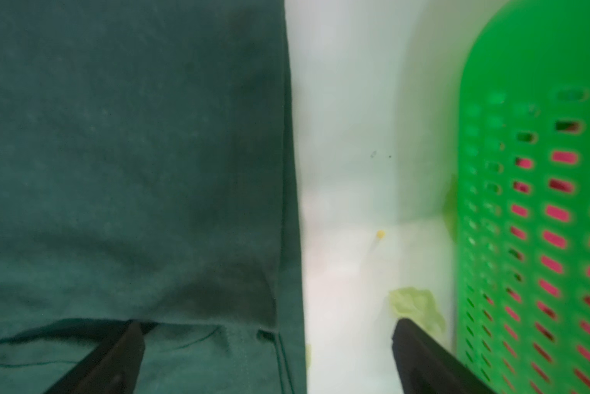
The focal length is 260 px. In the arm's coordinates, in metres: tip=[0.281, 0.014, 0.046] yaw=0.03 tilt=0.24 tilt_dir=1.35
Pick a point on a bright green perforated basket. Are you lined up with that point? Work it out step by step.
Bright green perforated basket: pixel (545, 98)
Spot straight below the gripper: (265, 270)
Gap right in the picture ≈ 0.077 m
Gap up in the picture ≈ 0.076 m
Picture right, in the arm's axes = (cos(yaw), sin(yaw)) = (cos(0.03), sin(0.03)) = (1.000, 0.030)
Picture up, in the arm's axes = (-sin(yaw), cos(yaw)) = (-0.030, 1.000)
Move = gap right × picture right + gap up × picture up = 0.077 × (1.000, 0.030) + 0.076 × (-0.030, 1.000) = (0.075, 0.078) m
Goal = tip + move = (0.281, 0.014) + (0.075, 0.078) = (0.356, 0.092) m
Distance to move = √(0.075² + 0.078²) = 0.108 m
Lined up (within 0.02 m)? 0.108 ≥ 0.02, so no
